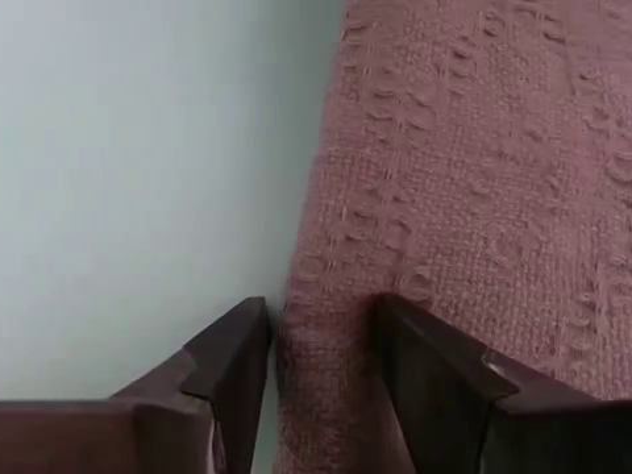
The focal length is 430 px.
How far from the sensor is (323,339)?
4.21 inches

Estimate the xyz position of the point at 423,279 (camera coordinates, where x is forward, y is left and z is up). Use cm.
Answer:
(11.3, -2.8, -1.1)

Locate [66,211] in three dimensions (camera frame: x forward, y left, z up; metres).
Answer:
(0.101, 0.062, 0.006)

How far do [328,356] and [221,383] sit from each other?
48 mm

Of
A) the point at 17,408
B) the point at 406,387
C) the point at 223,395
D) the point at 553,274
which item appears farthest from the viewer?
the point at 553,274

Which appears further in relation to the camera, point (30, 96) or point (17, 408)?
point (30, 96)

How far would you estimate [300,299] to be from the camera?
107 millimetres

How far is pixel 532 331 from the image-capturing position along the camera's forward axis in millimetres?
115

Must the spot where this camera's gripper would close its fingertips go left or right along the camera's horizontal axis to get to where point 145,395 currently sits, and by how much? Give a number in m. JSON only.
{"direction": "left", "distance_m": 0.025}

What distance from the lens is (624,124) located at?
12.9 centimetres

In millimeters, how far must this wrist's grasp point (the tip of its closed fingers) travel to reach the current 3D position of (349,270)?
14

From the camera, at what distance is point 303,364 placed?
106 mm

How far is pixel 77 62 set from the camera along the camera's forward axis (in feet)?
0.35

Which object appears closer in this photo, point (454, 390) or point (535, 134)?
point (454, 390)

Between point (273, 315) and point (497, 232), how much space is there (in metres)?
0.06

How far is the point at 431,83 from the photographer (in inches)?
4.76

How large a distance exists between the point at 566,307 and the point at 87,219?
126 millimetres

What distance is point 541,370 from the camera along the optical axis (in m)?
0.11

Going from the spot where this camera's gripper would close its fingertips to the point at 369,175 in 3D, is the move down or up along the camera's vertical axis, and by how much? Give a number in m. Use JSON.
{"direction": "up", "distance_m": 0.036}

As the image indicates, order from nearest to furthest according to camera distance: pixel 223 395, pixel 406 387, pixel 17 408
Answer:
pixel 17 408, pixel 223 395, pixel 406 387

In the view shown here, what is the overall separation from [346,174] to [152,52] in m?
0.06

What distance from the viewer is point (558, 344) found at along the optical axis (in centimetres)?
11.6

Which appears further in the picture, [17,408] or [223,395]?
[223,395]

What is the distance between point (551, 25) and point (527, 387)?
11.4 cm

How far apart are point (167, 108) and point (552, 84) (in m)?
0.11

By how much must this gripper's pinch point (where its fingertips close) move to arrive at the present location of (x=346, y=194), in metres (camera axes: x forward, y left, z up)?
(0.003, -0.007, 0.031)

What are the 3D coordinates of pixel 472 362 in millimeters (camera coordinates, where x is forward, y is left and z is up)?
(71, -25, -20)
